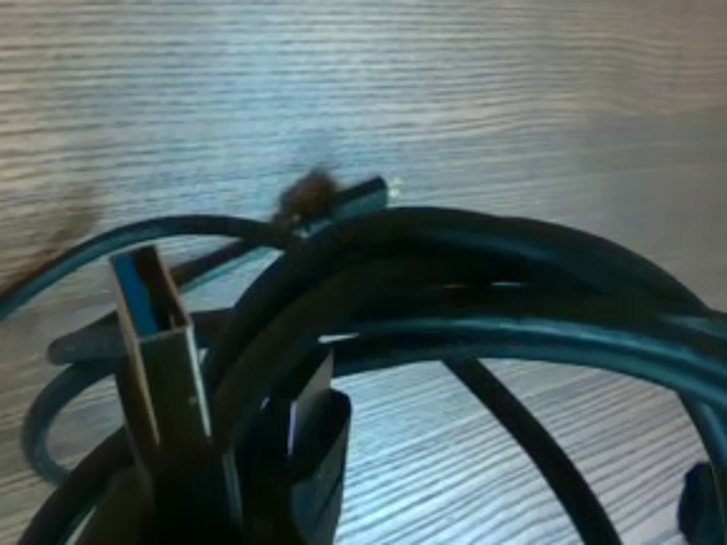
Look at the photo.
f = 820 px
**Question:** How far off is the point at (589,205) from whoever took this picture?
[A] 10.9 centimeters
[B] 38.8 centimeters
[C] 20.6 centimeters
**Answer:** [B]

**Question:** How far off is the point at (203,508) from whoever took this picture?
[A] 7.9 centimeters
[B] 2.6 centimeters
[C] 4.5 centimeters
[D] 1.5 centimeters
**Answer:** [A]

**Question:** How far off is the point at (142,533) from whoever took this picture?
[A] 5.3 centimeters
[B] 3.6 centimeters
[C] 7.8 centimeters
**Answer:** [C]

**Question:** How far off is the point at (708,137) from whoever took this picture?
[A] 44.8 centimeters
[B] 88.0 centimeters
[C] 11.6 centimeters
[D] 22.8 centimeters
**Answer:** [A]

**Question:** How far off is the point at (425,175) from whoever took this picture?
[A] 64.2 centimeters
[B] 14.9 centimeters
[C] 30.9 centimeters
[D] 133.4 centimeters
**Answer:** [C]

**Question:** How far off is the point at (397,165) from whoever took this picture?
[A] 29.8 centimeters
[B] 13.9 centimeters
**Answer:** [A]

